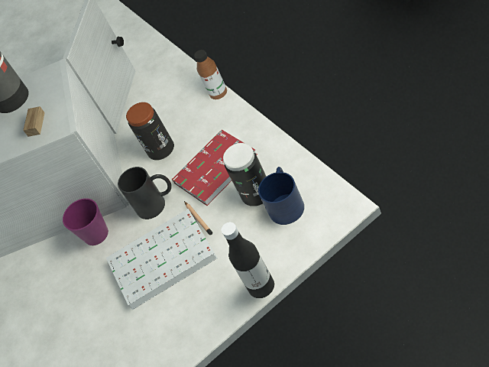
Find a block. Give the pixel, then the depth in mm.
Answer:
[34, 121], 1922 mm

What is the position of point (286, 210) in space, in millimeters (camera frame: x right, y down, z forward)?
(94, 60, 1907)

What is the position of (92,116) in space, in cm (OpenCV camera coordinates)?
(-37.1, -16.3, 211.2)

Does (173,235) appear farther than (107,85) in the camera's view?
No

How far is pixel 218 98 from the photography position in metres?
2.243

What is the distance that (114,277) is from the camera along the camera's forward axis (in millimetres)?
2003

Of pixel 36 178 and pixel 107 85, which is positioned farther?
pixel 107 85

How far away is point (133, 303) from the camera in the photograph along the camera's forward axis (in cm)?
192.3

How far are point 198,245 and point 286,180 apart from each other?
24.8 centimetres

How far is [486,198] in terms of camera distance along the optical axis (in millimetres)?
2937

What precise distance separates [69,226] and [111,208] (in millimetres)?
119

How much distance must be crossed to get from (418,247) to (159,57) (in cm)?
111.3

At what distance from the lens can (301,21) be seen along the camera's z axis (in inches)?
146.77

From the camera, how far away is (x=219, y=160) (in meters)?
2.093

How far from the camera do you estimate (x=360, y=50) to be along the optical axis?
138.56 inches

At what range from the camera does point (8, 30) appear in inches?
106.31

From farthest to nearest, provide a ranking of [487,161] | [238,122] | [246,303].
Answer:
[487,161] → [238,122] → [246,303]

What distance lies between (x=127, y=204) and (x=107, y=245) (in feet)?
0.387
